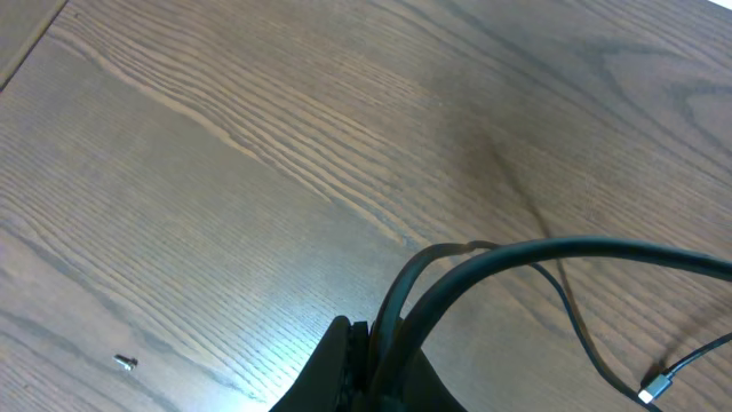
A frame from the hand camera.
What's the camera depth reading for the spot at pixel (x=119, y=325)? Report lengths in cm. Reply in plain English.
34.9 centimeters.
From where this photo was taken, how far away is the spot at pixel (x=313, y=165)? Report lengths in cm. Reply in plain English.
About 35.9 centimeters.
what is distance between the spot at pixel (x=119, y=325) and the spot at pixel (x=580, y=103)
Report lengths in cm. Reply in plain English.
Looks like 48.5 centimeters.
Any idea how far the spot at pixel (x=97, y=246) is from the spot at pixel (x=313, y=165)? Report lengths in cm. Reply in plain English.
About 22.8 centimeters apart.
The spot at pixel (x=405, y=341) from the spot at pixel (x=308, y=77), distance? Report lengths in cm. Reply in plain English.
34.4 centimeters or so.
What's the range from the camera to the spot at pixel (x=405, y=341)? Report lengths in cm. Reply in plain English.
Looks like 7.5 centimeters.
Where along the depth axis is the spot at pixel (x=97, y=246), counting from the camera? Report lengths in cm. Reply in plain English.
That's 36.3 centimeters.
